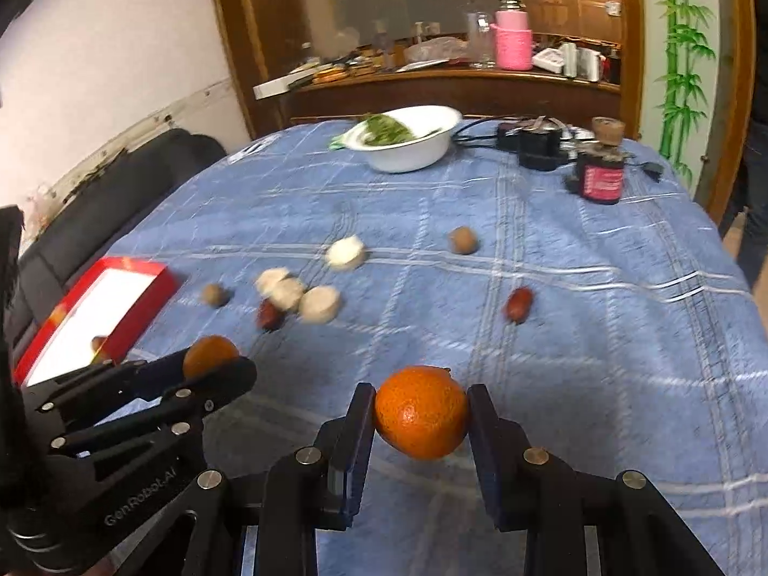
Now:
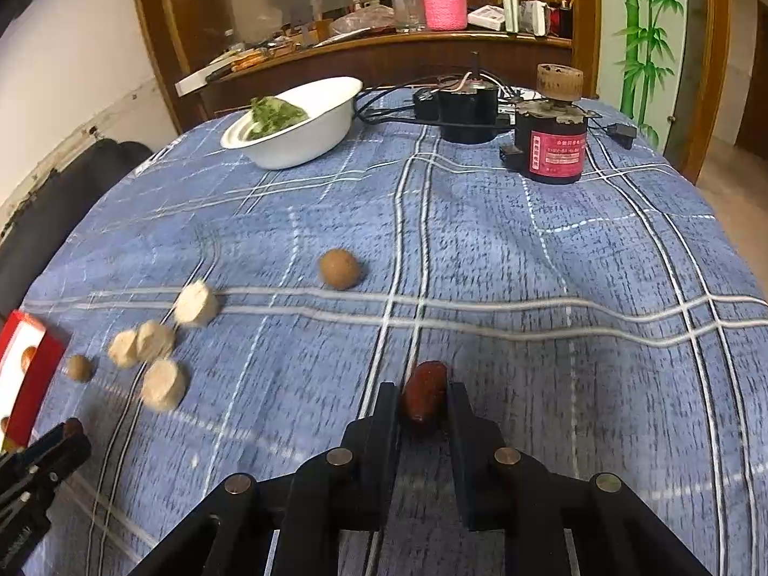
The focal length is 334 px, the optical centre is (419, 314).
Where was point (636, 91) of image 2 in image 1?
[674, 133]
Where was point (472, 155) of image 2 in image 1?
[542, 179]
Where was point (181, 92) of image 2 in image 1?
[259, 95]
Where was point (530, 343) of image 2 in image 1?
[585, 291]
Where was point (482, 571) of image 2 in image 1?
[564, 408]
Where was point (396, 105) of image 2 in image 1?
[480, 134]
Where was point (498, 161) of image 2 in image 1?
[561, 185]
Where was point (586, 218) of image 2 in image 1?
[621, 226]
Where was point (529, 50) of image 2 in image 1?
[584, 92]
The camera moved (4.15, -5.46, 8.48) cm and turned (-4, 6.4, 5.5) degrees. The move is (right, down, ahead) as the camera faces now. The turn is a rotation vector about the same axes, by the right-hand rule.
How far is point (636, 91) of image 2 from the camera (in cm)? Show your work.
In image 1: (674, 133)
Lens distortion: too large to triangulate
Estimated depth ≈ 48.0 cm
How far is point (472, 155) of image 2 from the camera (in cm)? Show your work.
In image 1: (542, 179)
Lens distortion: too large to triangulate
Estimated depth ≈ 26.2 cm
